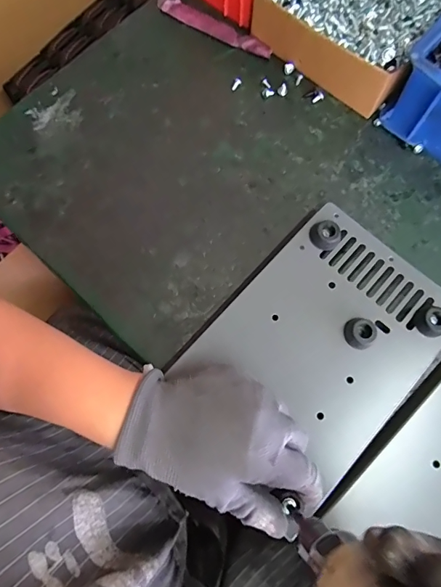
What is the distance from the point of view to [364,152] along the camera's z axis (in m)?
0.399

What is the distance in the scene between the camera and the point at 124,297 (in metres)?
0.356

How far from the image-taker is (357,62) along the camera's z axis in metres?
0.369

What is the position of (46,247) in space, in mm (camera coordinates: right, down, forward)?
(-162, -43, 372)

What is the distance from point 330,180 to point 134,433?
28.7 centimetres

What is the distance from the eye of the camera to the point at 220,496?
270 mm

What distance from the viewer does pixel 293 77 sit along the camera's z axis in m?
0.421

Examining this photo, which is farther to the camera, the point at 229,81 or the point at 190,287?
the point at 229,81

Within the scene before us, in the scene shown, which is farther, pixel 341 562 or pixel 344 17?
pixel 344 17

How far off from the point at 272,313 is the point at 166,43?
32.4 cm

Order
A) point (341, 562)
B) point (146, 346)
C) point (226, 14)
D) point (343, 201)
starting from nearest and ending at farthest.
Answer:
1. point (341, 562)
2. point (146, 346)
3. point (343, 201)
4. point (226, 14)

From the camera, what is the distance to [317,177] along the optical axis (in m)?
0.391

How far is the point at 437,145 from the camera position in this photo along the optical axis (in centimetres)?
38.5

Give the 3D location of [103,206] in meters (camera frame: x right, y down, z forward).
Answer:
(-0.113, -0.084, 0.387)

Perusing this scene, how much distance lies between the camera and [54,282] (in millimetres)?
540

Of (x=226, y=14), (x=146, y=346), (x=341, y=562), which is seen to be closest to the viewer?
(x=341, y=562)

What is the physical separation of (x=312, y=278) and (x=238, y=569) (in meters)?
0.338

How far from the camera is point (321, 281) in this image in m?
0.347

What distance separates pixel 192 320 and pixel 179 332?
1.5cm

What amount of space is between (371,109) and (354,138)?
3.0 centimetres

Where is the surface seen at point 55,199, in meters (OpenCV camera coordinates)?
(-0.160, -0.091, 0.386)

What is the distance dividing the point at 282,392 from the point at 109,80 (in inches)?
14.09
